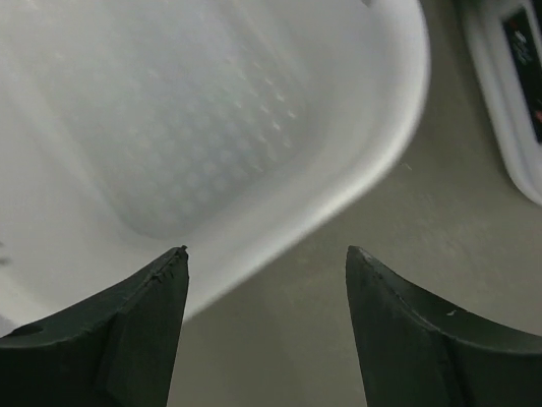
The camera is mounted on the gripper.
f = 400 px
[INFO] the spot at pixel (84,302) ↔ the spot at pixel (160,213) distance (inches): 11
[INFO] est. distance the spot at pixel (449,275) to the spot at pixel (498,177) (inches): 4
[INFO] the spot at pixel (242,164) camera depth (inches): 14
